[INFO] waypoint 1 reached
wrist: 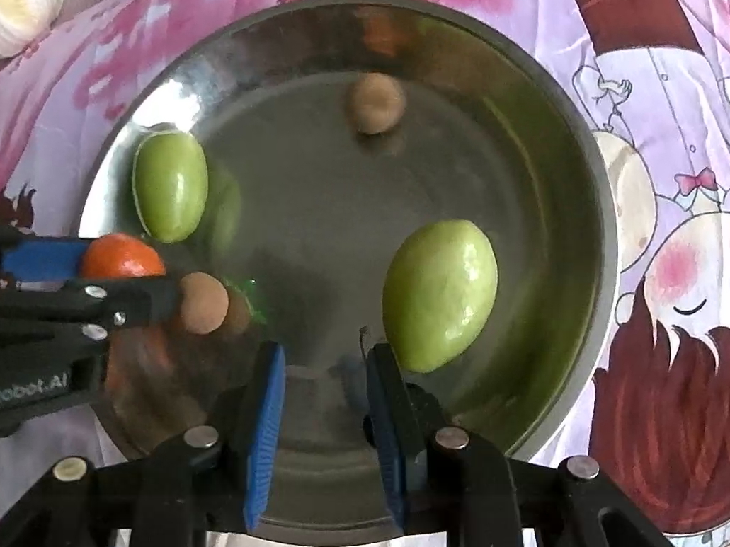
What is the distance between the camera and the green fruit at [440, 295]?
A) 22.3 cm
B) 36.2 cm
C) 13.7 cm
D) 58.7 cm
C)
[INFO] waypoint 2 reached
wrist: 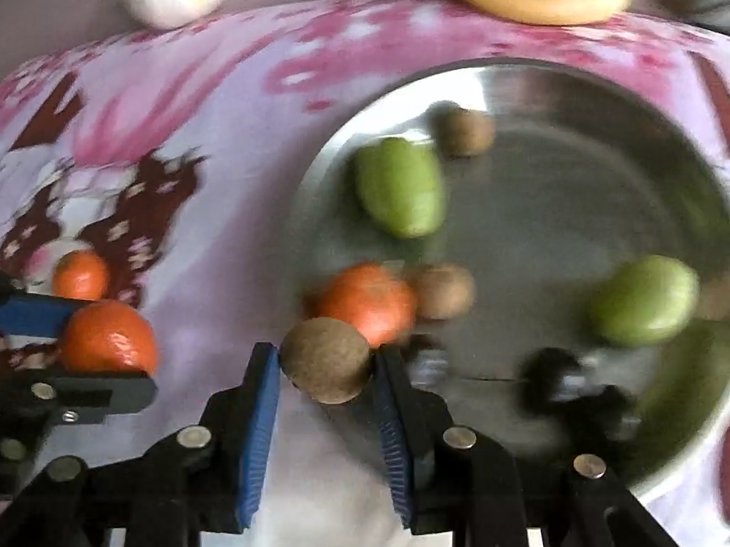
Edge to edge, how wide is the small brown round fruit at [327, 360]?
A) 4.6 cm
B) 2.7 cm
B)
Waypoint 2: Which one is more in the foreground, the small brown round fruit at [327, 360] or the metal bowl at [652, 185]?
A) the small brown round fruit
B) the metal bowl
A)
